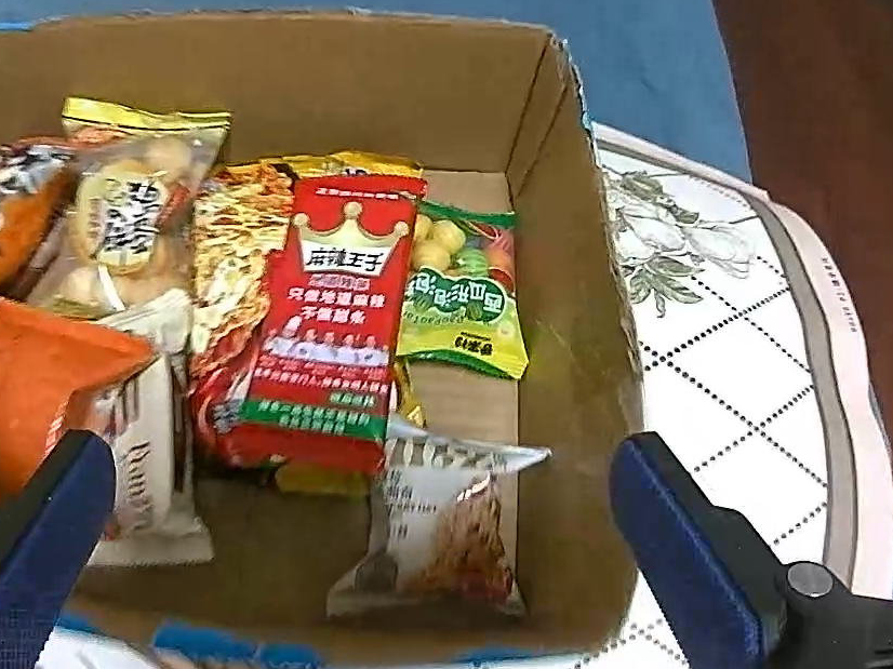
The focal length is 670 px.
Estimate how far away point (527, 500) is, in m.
0.286
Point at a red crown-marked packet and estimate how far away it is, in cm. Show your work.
Location: (336, 320)
Edges: (268, 308), (398, 328)
Apparent size = √((398 - 268)² + (328 - 308)²) = 132 px
Actual size ≈ 6.0 cm
Depth = focal length × actual size / apparent size = 670 × 6.0 / 132 = 30.5 cm
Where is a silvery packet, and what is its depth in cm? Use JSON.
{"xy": [441, 525], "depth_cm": 26.1}
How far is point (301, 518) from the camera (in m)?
0.300
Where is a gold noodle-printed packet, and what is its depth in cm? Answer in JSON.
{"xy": [235, 256], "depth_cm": 32.9}
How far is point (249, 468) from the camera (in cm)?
31.1
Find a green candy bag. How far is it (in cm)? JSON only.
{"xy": [467, 299], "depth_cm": 31.9}
